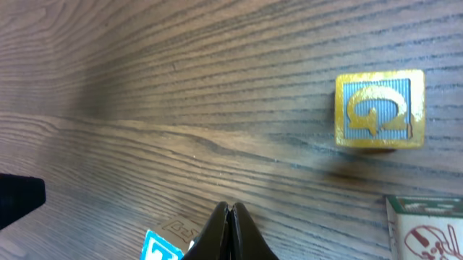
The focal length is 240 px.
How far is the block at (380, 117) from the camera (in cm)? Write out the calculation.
Physical size ~ 2.9 cm
Edge pixels: (380, 71), (380, 148)
Size in pixels = 148 - 71 = 77 px
Distance = focal length * physical size / size in pixels = 240 * 2.9 / 77 = 9.0 cm
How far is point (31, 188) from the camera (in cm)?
12.6
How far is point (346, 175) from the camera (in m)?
0.120
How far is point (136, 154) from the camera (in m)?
0.191
